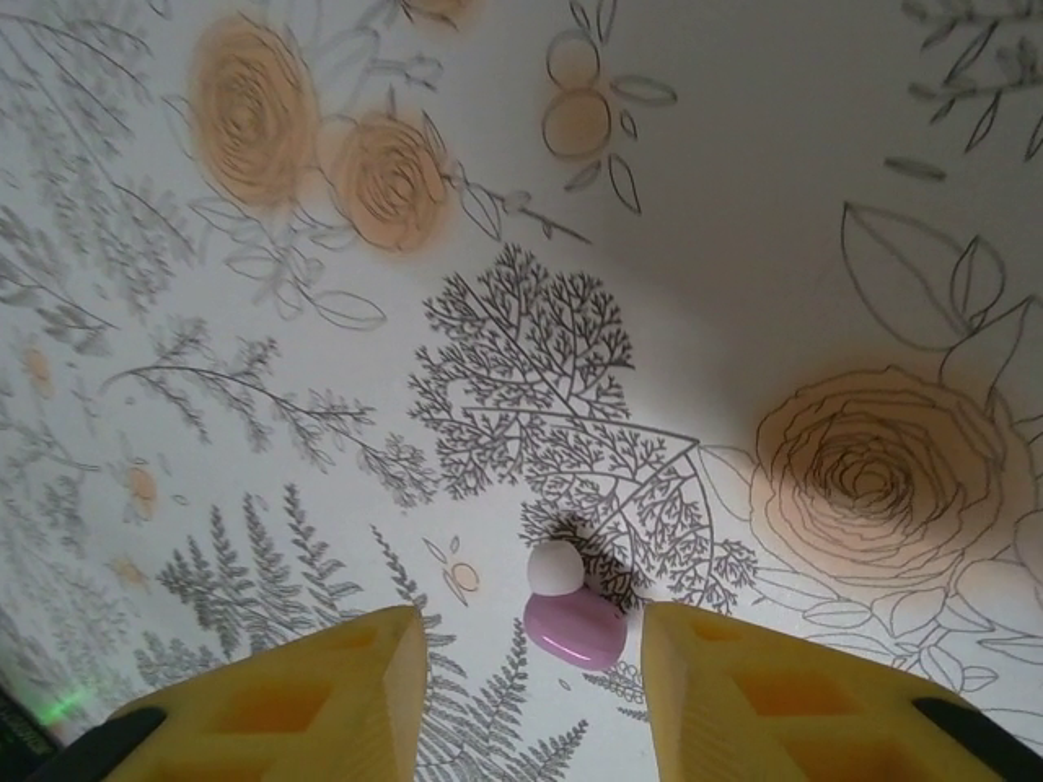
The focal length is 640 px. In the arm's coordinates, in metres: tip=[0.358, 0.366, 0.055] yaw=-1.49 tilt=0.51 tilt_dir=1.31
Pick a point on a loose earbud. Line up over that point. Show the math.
Loose earbud: pixel (574, 624)
Spot straight below the gripper: (624, 520)
Gap right in the image ≈ -0.006 m
Gap up in the image ≈ -0.019 m
Image right, in the arm's axes = (cos(yaw), sin(yaw)) = (cos(-1.49), sin(-1.49)) = (0.081, -0.997)
Image up, in the arm's axes = (-sin(yaw), cos(yaw)) = (0.997, 0.081)
Move = gap right × image right + gap up × image up = -0.006 × (0.081, -0.997) + (-0.019) × (0.997, 0.081) = (-0.019, 0.004) m
New position = tip + move = (0.358, 0.366) + (-0.019, 0.004) = (0.339, 0.370) m
Length of the move = √((-0.019)² + 0.004²) = 0.019 m
Lined up before moving (within 0.02 m)? 0.019 < 0.02, so yes
